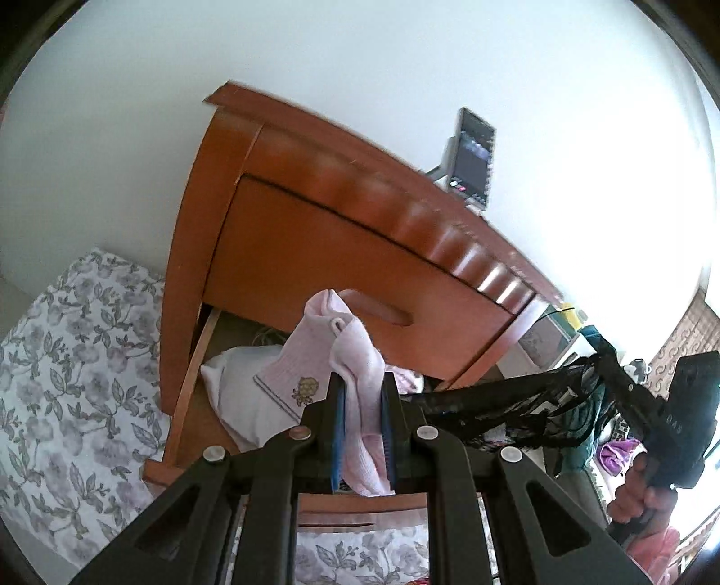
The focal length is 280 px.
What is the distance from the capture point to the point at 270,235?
24.0 cm

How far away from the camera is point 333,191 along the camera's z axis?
0.727 feet

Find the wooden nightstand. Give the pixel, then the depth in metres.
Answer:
(316,217), 0.235 metres

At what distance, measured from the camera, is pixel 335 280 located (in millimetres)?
278

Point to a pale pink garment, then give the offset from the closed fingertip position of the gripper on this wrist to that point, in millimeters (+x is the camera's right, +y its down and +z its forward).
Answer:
(361, 361), offset (1, -11, -6)

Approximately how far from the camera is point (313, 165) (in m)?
0.205

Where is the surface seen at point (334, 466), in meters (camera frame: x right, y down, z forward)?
(-0.007, 0.046, 0.071)

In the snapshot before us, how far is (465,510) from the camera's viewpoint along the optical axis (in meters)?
0.047

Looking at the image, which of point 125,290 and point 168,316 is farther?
point 125,290

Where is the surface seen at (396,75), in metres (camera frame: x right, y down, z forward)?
(0.078, -0.487, 0.424)

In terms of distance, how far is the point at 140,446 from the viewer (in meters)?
0.294

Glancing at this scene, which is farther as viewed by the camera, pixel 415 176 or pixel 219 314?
pixel 219 314

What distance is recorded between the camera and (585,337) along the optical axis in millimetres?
887

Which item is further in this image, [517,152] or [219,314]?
[517,152]

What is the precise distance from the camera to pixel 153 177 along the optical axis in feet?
1.570

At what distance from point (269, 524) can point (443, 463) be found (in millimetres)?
46

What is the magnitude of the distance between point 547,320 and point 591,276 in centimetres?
46.1

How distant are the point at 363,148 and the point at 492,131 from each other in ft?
0.983

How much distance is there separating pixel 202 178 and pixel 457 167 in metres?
0.307
